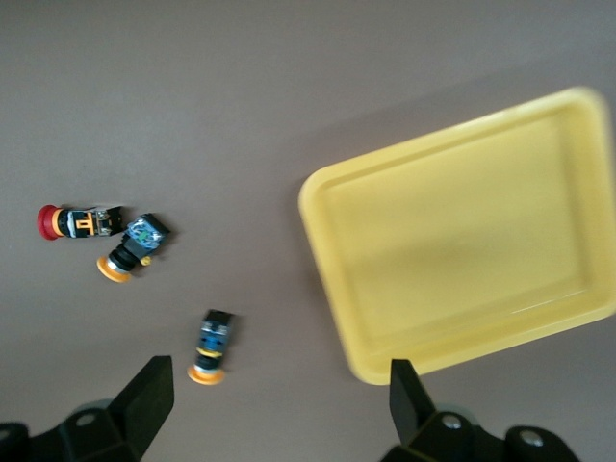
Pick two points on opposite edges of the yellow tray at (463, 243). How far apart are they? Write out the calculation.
True size ≈ 26.4 cm
Opposite edges: (443, 129), (512, 345)
Apparent size = √((512 - 443)² + (345 - 129)²) = 227 px
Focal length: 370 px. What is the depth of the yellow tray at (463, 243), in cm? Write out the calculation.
Distance from the camera = focal length · true size / apparent size = 370 · 26.4 / 227 = 43.0 cm
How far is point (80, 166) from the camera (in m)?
0.410
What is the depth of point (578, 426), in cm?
48.5
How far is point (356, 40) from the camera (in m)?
0.394
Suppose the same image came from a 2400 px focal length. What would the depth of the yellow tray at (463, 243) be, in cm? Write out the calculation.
Distance from the camera = focal length · true size / apparent size = 2400 · 26.4 / 227 = 279.1 cm
